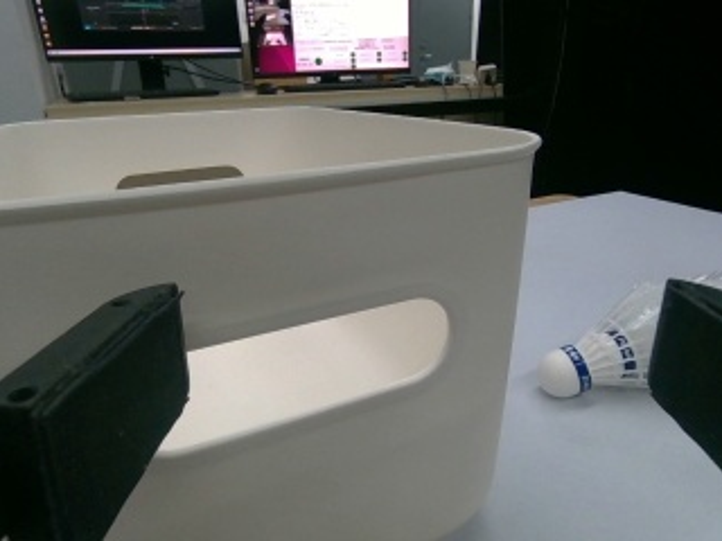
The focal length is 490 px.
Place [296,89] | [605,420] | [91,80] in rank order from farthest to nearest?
[91,80] → [296,89] → [605,420]

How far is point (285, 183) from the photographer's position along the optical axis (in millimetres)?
106

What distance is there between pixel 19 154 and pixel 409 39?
5.888ft

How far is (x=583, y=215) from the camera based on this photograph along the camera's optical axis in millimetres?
595

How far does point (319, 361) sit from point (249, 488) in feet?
0.550

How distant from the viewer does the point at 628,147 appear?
4.269 ft

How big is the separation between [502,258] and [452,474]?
0.079 meters

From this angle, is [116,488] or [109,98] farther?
[109,98]

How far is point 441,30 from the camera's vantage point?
284.0cm

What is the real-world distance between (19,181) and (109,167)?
5.4 centimetres

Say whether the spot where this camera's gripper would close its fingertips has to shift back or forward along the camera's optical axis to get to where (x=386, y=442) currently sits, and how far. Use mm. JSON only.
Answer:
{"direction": "forward", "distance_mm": 35}

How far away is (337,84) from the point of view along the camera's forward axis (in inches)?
69.22

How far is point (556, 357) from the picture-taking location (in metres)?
0.269

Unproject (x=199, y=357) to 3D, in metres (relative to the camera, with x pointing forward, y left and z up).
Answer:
(0.316, 0.104, -0.056)

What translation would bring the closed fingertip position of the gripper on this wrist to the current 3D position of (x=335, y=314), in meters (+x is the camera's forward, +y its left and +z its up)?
(0.010, 0.017, -0.004)

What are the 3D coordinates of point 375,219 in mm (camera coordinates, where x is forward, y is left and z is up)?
(120, -4, 12)

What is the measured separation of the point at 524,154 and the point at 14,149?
0.893ft

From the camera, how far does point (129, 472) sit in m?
0.072

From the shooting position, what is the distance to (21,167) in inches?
10.76

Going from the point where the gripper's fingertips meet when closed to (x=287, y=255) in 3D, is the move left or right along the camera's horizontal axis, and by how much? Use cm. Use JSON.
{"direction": "left", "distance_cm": 2.8}

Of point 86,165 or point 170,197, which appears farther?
point 86,165

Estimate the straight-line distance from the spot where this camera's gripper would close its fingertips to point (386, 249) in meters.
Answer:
0.018

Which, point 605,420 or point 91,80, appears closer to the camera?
point 605,420

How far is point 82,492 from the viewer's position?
0.061 metres

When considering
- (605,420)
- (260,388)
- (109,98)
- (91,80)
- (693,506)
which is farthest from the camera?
(91,80)

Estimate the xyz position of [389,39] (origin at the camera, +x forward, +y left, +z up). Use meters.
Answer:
(1.809, -0.105, 0.858)

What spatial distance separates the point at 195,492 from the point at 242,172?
0.262m
